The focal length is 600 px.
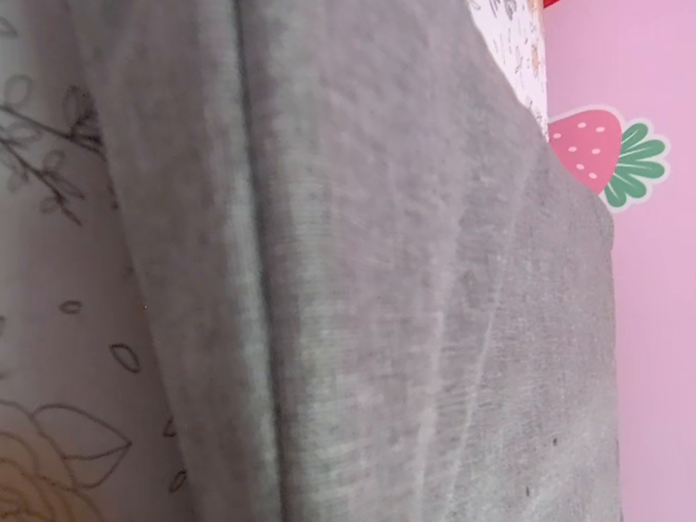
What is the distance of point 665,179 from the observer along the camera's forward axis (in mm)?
434

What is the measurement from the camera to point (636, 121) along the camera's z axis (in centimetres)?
45.0

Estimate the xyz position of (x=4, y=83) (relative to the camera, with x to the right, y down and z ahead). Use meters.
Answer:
(-0.042, -0.020, 0.077)

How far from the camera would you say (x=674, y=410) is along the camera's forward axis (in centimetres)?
40.7

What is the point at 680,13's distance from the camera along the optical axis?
0.447 metres

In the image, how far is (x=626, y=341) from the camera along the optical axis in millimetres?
429

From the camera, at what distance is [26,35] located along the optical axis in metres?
0.080

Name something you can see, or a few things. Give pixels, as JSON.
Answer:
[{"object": "laptop bag", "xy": [385, 370]}]

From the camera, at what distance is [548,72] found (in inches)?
19.20

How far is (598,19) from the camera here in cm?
47.4
